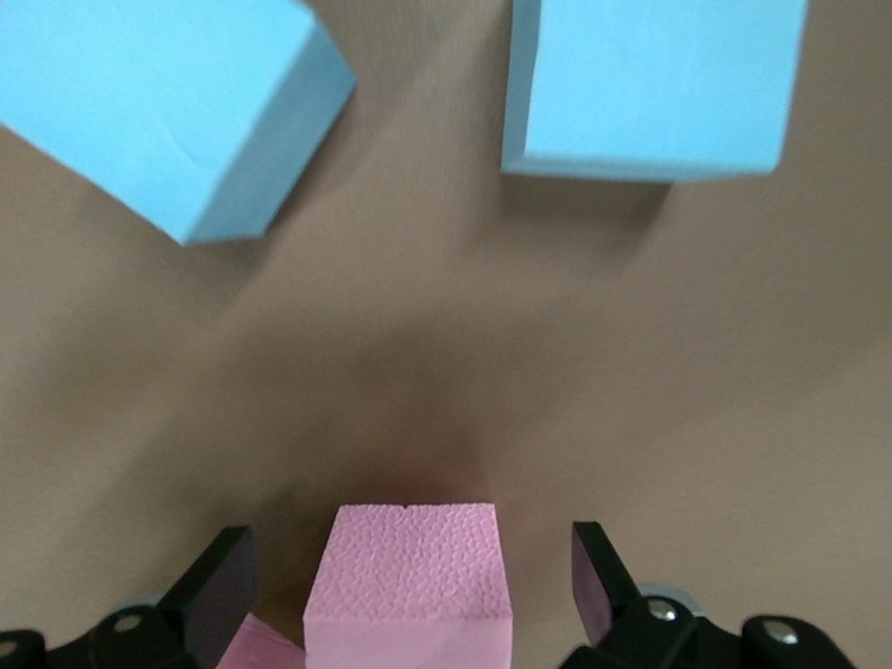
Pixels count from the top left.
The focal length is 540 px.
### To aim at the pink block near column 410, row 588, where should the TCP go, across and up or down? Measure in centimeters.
Left by 0.1cm and down by 1.7cm

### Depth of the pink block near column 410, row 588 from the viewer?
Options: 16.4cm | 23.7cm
16.4cm

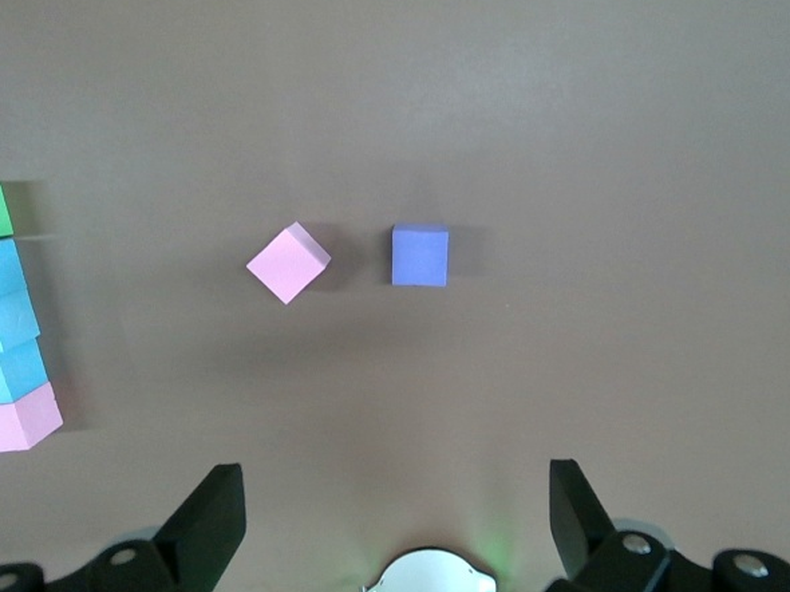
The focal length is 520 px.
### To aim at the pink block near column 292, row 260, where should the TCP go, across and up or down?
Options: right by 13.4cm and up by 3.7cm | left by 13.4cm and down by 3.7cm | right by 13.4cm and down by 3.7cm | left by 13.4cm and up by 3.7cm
left by 13.4cm and up by 3.7cm

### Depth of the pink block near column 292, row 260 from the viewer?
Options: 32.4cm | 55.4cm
55.4cm

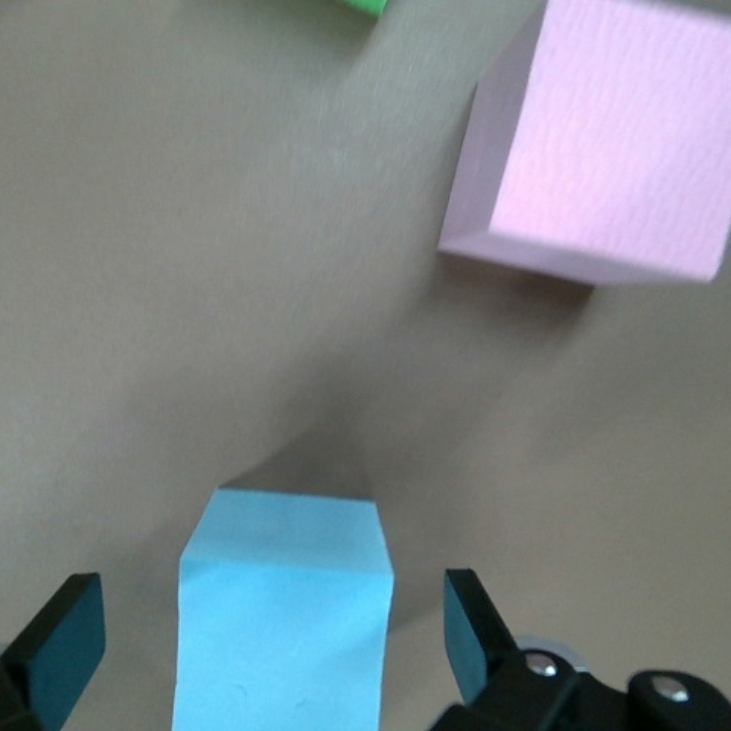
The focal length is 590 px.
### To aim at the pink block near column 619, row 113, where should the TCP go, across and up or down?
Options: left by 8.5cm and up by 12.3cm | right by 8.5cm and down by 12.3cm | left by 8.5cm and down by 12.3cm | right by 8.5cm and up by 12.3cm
right by 8.5cm and up by 12.3cm

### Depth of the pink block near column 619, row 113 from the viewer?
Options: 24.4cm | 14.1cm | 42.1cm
14.1cm

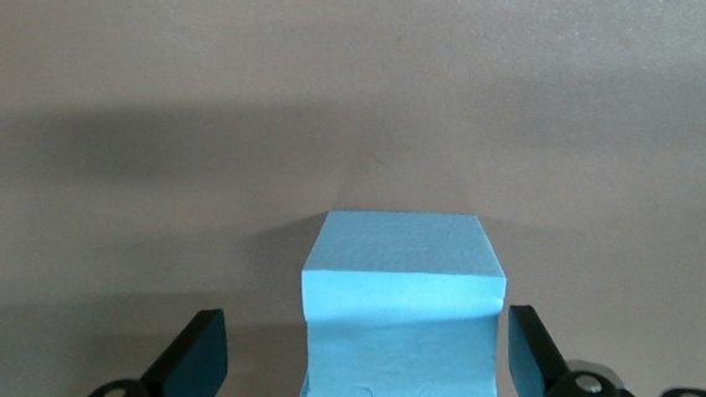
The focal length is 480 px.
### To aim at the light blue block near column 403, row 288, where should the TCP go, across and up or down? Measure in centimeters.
Right by 1.2cm and up by 1.9cm

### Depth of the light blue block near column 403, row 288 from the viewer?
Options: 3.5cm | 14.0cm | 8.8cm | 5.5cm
14.0cm

